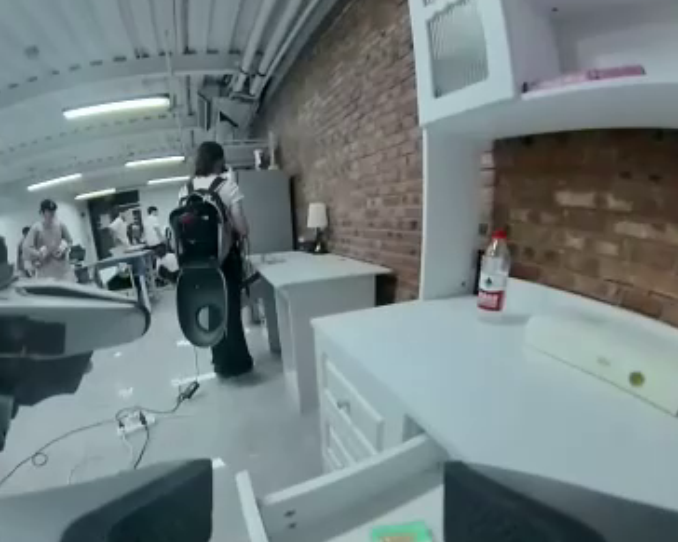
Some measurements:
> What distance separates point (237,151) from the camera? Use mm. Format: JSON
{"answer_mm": 3046}
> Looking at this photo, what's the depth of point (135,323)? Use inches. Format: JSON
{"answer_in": 6.1}
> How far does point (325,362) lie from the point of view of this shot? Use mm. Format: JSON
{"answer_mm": 680}
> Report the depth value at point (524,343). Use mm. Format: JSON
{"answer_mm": 538}
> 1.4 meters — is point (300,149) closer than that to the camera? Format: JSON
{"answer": false}
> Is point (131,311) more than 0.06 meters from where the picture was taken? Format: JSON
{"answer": true}
